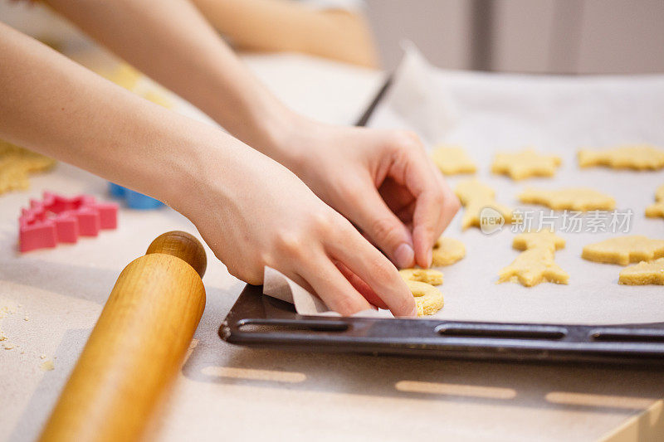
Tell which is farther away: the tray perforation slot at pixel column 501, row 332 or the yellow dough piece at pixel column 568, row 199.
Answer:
the yellow dough piece
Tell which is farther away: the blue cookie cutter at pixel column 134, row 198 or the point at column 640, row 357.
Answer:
the blue cookie cutter at pixel column 134, row 198
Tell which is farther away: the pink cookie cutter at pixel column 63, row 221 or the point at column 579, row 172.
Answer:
the point at column 579, row 172
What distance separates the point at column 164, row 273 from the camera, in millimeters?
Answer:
494 mm
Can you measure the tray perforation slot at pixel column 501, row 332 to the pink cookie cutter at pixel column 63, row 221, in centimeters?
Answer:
32.0 cm
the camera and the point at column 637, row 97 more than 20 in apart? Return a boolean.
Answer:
true
